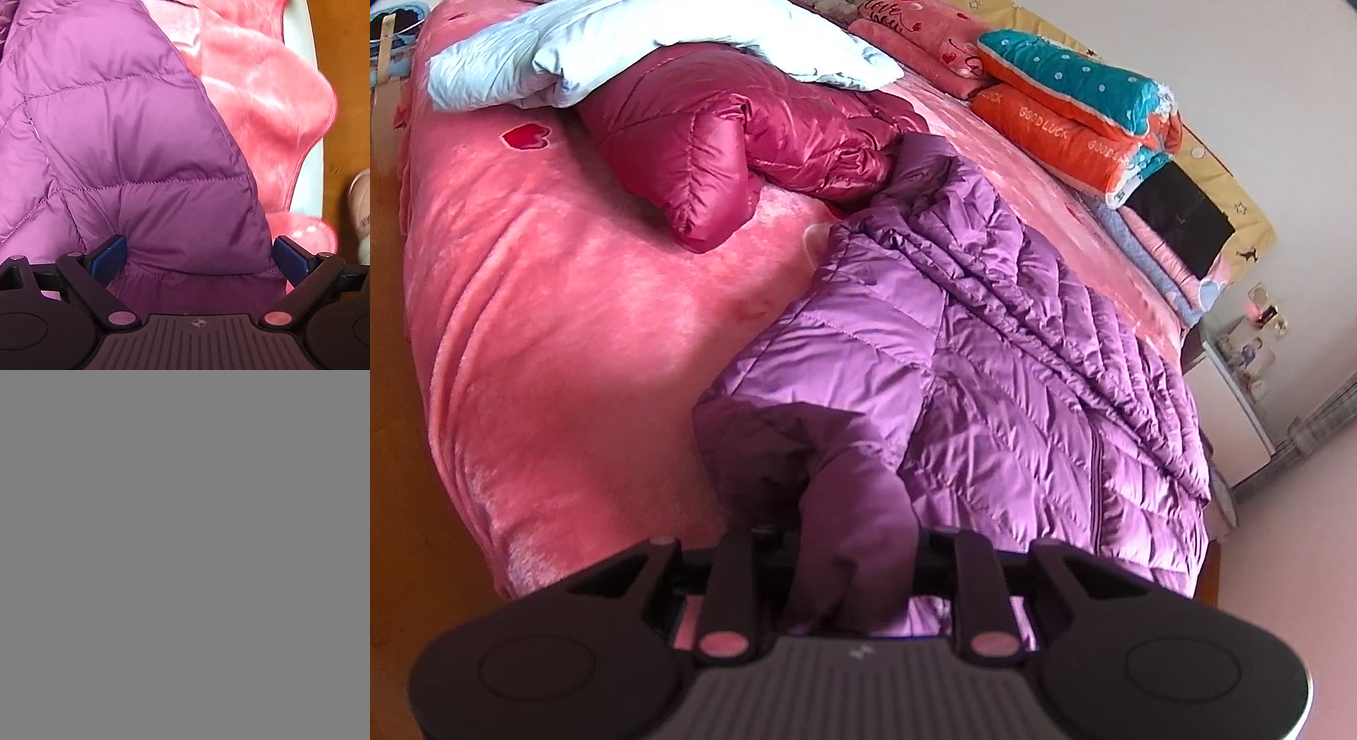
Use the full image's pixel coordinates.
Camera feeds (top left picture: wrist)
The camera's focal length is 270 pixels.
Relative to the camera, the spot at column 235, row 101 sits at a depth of 224 mm.
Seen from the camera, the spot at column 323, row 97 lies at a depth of 261 mm.
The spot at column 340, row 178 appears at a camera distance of 470 mm.
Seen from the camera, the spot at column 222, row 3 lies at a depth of 216 mm.
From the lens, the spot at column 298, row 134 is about 263 mm away.
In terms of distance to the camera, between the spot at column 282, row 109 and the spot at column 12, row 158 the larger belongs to the spot at column 282, row 109.
